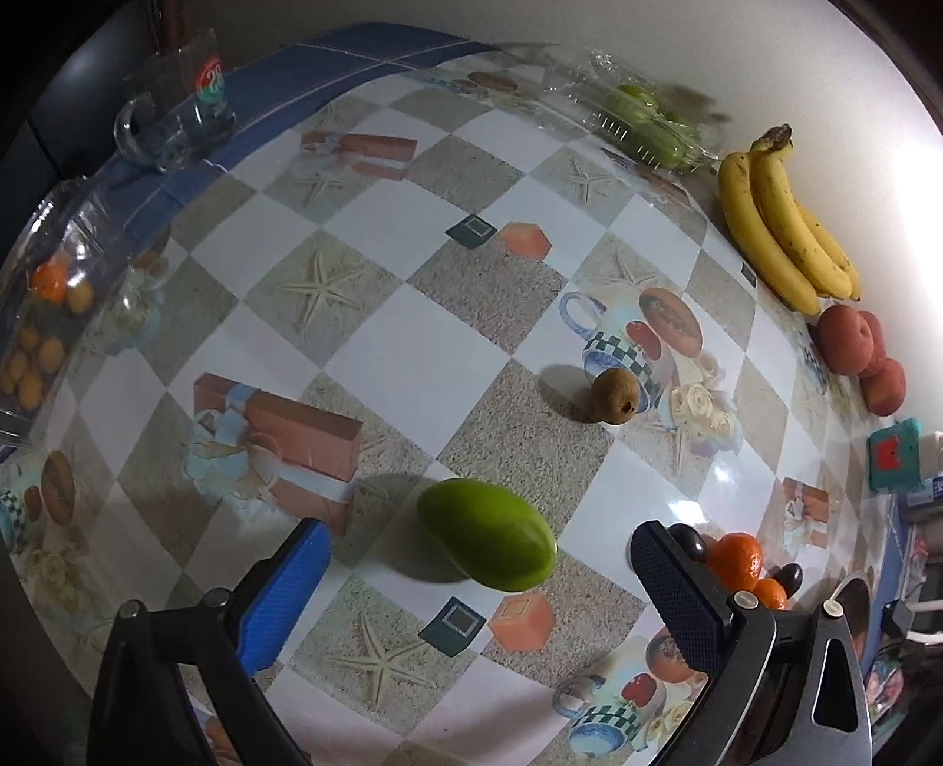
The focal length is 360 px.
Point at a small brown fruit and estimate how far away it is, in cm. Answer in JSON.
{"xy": [615, 395], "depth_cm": 15.4}
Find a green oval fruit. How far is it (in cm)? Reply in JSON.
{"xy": [487, 542], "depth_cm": 11.9}
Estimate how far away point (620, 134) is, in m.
0.239
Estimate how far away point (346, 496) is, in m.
0.143
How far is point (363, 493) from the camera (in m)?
0.145
